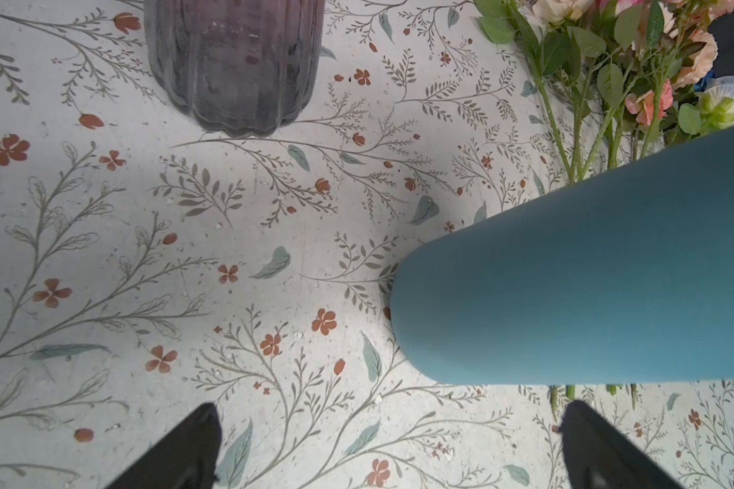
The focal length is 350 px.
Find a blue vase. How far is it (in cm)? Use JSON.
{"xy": [702, 264], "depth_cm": 9.7}
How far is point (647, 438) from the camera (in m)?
0.331
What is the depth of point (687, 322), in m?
0.104
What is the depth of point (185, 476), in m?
0.079
